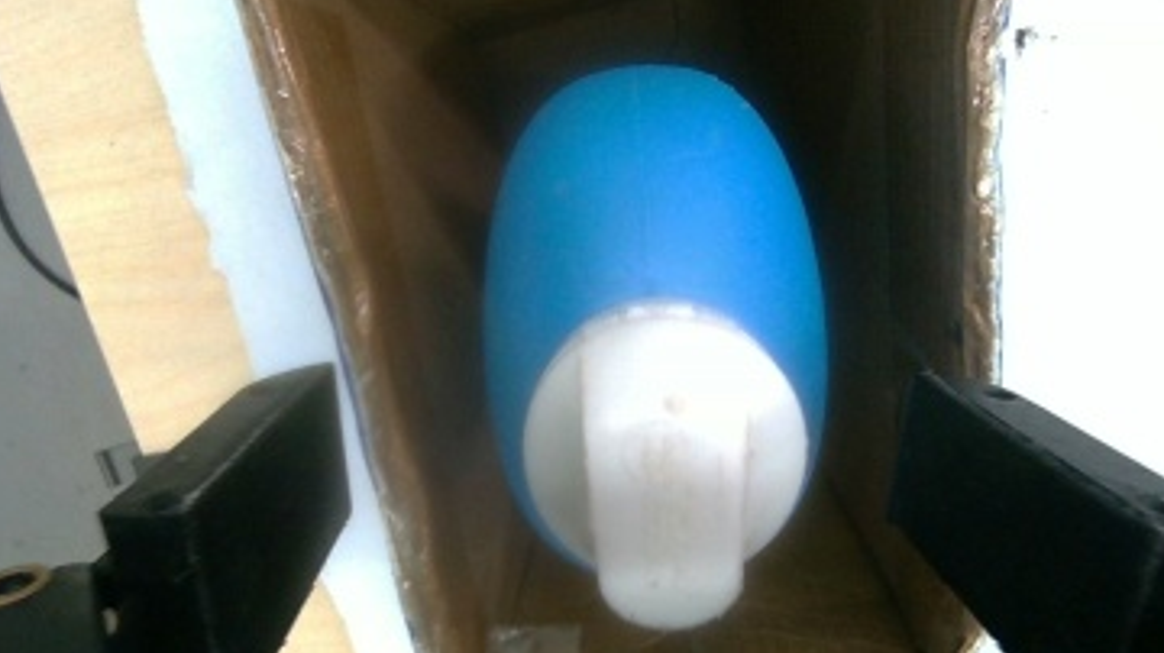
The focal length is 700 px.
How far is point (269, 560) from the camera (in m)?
0.082
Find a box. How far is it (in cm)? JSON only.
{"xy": [409, 79], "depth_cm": 15.7}
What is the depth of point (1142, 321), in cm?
25.0
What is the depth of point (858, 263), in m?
0.137
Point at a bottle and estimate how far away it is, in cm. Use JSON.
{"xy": [657, 308], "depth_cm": 8.0}
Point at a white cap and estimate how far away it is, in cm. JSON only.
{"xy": [667, 421], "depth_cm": 6.2}
